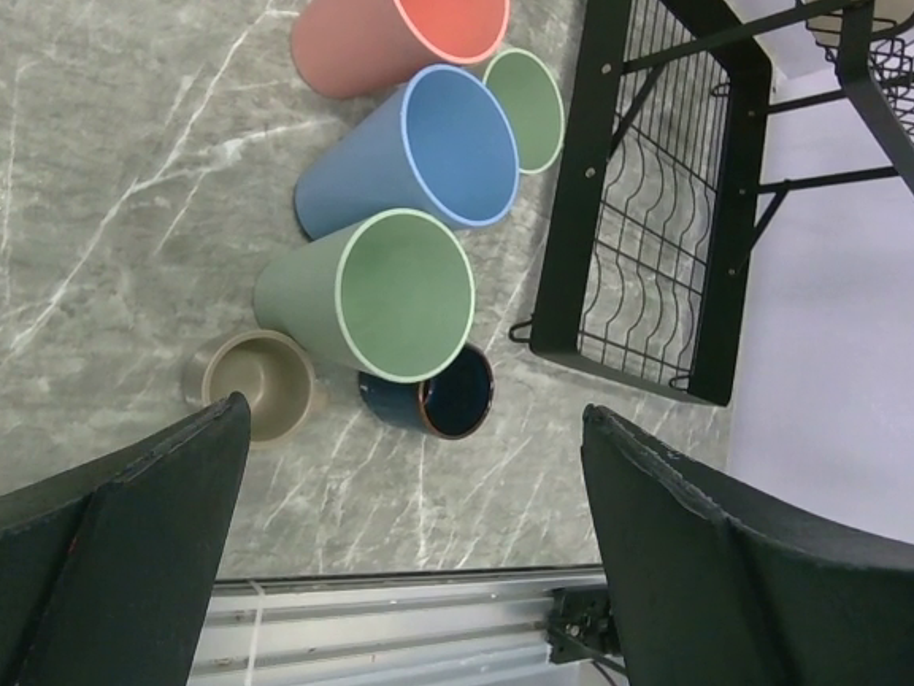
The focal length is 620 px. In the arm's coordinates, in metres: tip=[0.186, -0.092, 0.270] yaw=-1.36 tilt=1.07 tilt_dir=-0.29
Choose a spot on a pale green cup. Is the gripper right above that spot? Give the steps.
Pale green cup: at (375, 296)
Where the gripper would land: (124, 366)
Gap right in the picture ≈ 0.125 m
Gap up in the picture ≈ 0.044 m
Picture right, in the arm's axes = (cos(yaw), sin(yaw)) = (cos(-1.36), sin(-1.36)) = (0.209, -0.978)
Picture up, in the arm's axes = (-sin(yaw), cos(yaw)) = (0.978, 0.209)
Move = gap right * picture right + gap up * picture up = 0.125 * (0.209, -0.978) + 0.044 * (0.978, 0.209) = (0.069, -0.113) m
Goal = tip + move = (0.186, -0.092) + (0.069, -0.113) = (0.255, -0.205) m
Distance to move = sqrt(0.069^2 + (-0.113)^2) = 0.132 m
Lined up (within 0.02 m)? 0.132 >= 0.02, so no
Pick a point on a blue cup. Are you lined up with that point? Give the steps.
Blue cup: at (435, 153)
Where the gripper would land: (124, 366)
Gap right in the picture ≈ 0.155 m
Gap up in the picture ≈ 0.132 m
Picture right, in the arm's axes = (cos(yaw), sin(yaw)) = (cos(-1.36), sin(-1.36)) = (0.209, -0.978)
Picture up, in the arm's axes = (-sin(yaw), cos(yaw)) = (0.978, 0.209)
Move = gap right * picture right + gap up * picture up = 0.155 * (0.209, -0.978) + 0.132 * (0.978, 0.209) = (0.161, -0.124) m
Goal = tip + move = (0.186, -0.092) + (0.161, -0.124) = (0.347, -0.216) m
Distance to move = sqrt(0.161^2 + (-0.124)^2) = 0.203 m
Lined up (within 0.02 m)? 0.203 >= 0.02, so no
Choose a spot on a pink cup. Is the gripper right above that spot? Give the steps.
Pink cup: at (389, 18)
Where the gripper would land: (124, 366)
Gap right in the picture ≈ 0.094 m
Gap up in the picture ≈ 0.183 m
Picture right, in the arm's axes = (cos(yaw), sin(yaw)) = (cos(-1.36), sin(-1.36)) = (0.209, -0.978)
Picture up, in the arm's axes = (-sin(yaw), cos(yaw)) = (0.978, 0.209)
Move = gap right * picture right + gap up * picture up = 0.094 * (0.209, -0.978) + 0.183 * (0.978, 0.209) = (0.199, -0.054) m
Goal = tip + move = (0.186, -0.092) + (0.199, -0.054) = (0.385, -0.146) m
Distance to move = sqrt(0.199^2 + (-0.054)^2) = 0.206 m
Lined up (within 0.02 m)? 0.206 >= 0.02, so no
